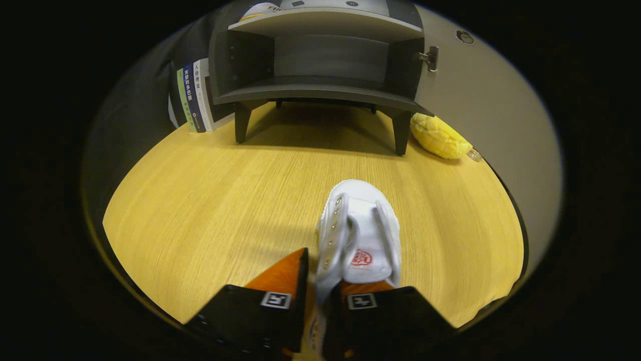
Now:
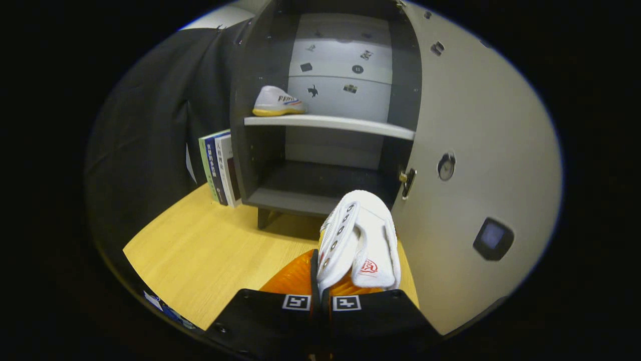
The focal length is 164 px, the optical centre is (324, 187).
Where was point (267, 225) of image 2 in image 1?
[248, 139]
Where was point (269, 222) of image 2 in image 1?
[250, 135]
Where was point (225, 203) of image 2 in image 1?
[203, 130]
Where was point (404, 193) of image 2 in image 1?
[432, 67]
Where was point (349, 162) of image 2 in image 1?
[350, 72]
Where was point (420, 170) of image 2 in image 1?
[441, 45]
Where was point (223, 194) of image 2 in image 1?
[200, 119]
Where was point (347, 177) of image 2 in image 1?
[349, 79]
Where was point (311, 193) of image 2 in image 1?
[305, 83]
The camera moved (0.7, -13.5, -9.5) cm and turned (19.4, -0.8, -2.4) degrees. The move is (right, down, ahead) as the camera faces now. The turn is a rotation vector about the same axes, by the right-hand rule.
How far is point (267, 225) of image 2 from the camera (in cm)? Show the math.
Same point in image 1: (248, 139)
Lens distortion: too large to triangulate
Depth: about 41.3 cm
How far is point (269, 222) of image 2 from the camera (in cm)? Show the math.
Same point in image 1: (250, 135)
Lens distortion: too large to triangulate
Depth: about 42.5 cm
